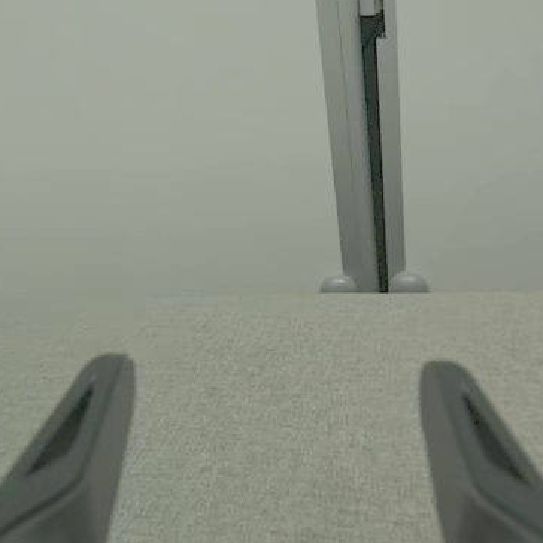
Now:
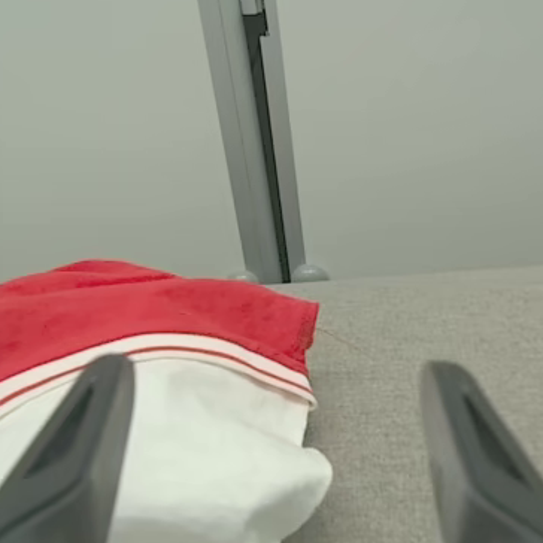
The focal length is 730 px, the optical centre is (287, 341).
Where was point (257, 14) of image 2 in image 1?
[375, 15]
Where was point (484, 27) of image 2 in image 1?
out of view
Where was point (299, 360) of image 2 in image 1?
hidden
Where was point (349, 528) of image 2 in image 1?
out of view
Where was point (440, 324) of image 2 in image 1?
out of view
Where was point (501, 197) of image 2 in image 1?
out of view
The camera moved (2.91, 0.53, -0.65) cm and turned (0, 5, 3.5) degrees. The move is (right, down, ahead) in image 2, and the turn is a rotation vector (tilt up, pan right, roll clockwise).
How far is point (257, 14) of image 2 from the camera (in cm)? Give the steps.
Same point in image 1: (375, 15)
Lens distortion: small
Corrected for the turn = (375, 15) rotated by (0, -5, -3.5) degrees = (291, 14)
Parallax in x = 291 - 257 = 34 px
Pixels from centre = 291 - 287 = 4 px
Depth = (focal length · move right - pixels from centre · move ahead) / parallax = (730 · 2.91 - 4 · (-0.65)) / 34 = (2124.3 - (-2.6)) / 34 = 2126.9 / 34 = 62.6 cm
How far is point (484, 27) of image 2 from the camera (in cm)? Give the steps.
Same point in image 1: out of view, so can't triangulate
Estimated depth ≈ 61.3 cm
